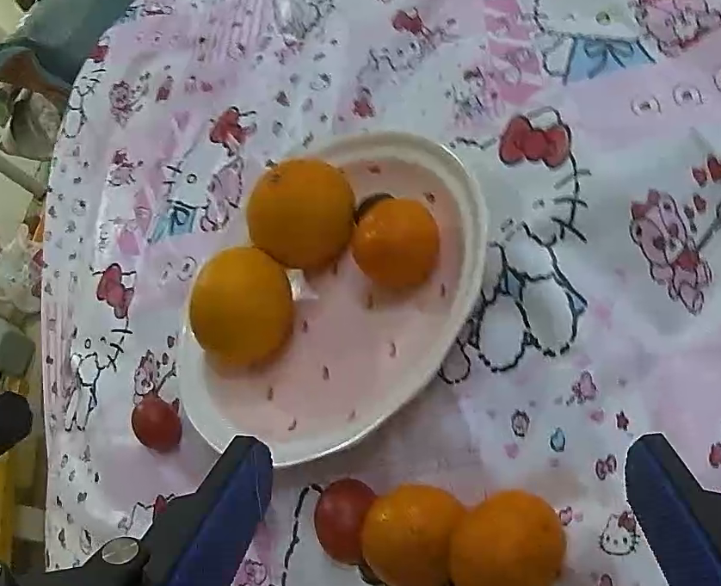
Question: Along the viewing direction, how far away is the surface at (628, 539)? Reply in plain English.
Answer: About 5.9 inches.

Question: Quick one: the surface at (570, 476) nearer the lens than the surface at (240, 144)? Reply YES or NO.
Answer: YES

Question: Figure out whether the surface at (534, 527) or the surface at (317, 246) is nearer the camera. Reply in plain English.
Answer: The surface at (534, 527), I think.

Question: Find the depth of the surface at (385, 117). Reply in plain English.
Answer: I'd say 12.9 inches.

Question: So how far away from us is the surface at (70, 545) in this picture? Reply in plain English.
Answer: It's roughly 12.1 inches from the lens.

